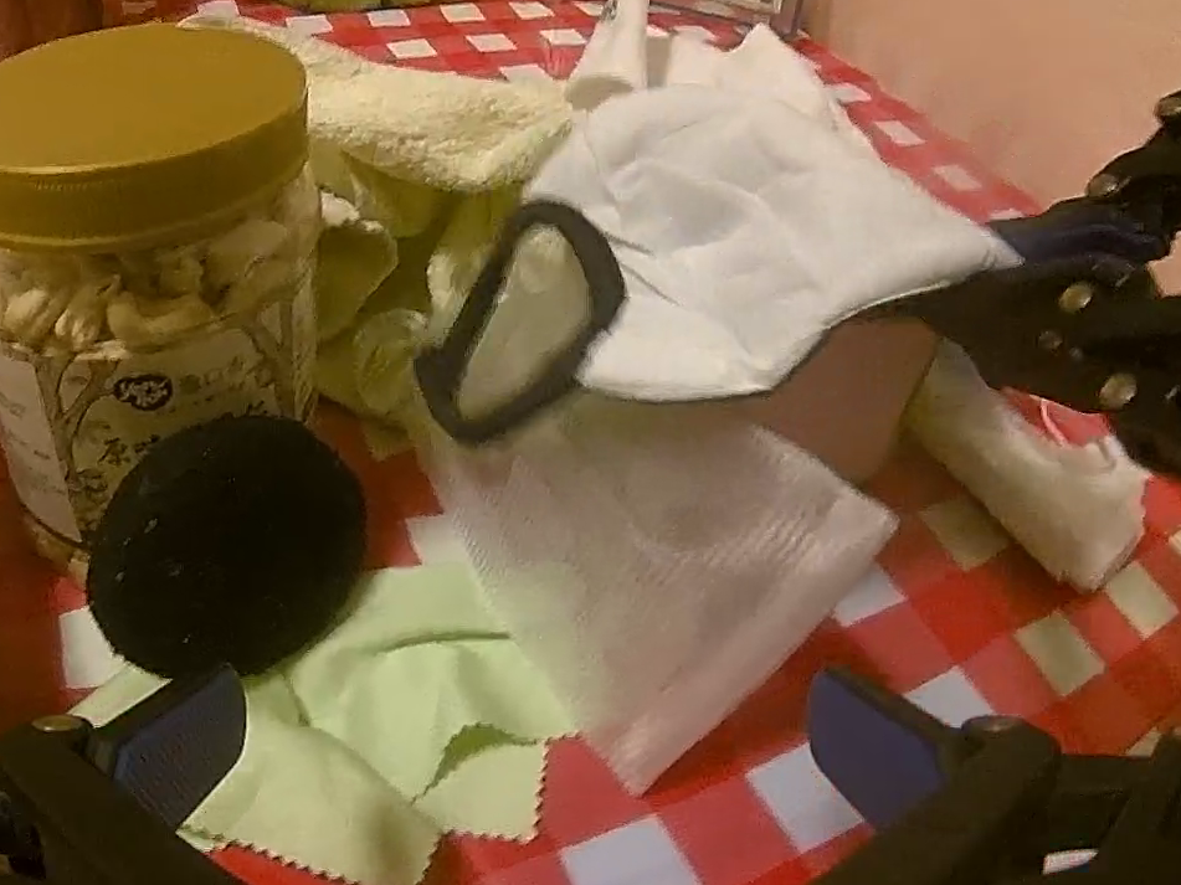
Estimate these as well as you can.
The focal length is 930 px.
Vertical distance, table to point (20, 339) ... 9 centimetres
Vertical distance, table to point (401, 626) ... 0 centimetres
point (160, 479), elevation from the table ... 6 centimetres
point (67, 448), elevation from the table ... 6 centimetres
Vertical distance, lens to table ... 21 centimetres
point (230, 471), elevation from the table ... 6 centimetres
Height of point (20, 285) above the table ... 10 centimetres
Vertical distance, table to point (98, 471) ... 5 centimetres
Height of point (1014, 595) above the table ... 0 centimetres
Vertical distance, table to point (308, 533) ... 3 centimetres
